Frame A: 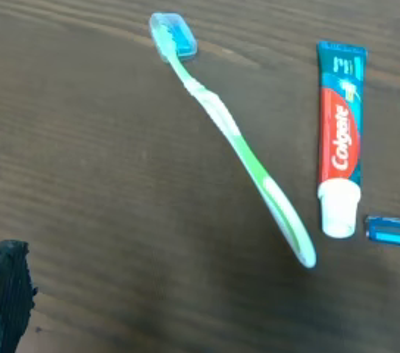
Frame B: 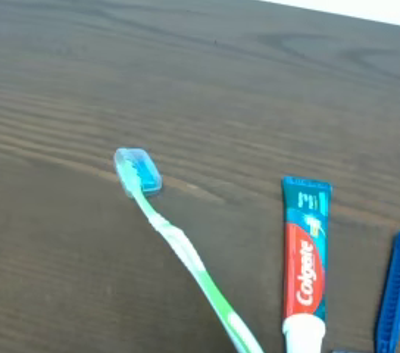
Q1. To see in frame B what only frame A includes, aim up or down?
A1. down

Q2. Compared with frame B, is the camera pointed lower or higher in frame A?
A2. lower

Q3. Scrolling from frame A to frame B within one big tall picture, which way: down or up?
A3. up

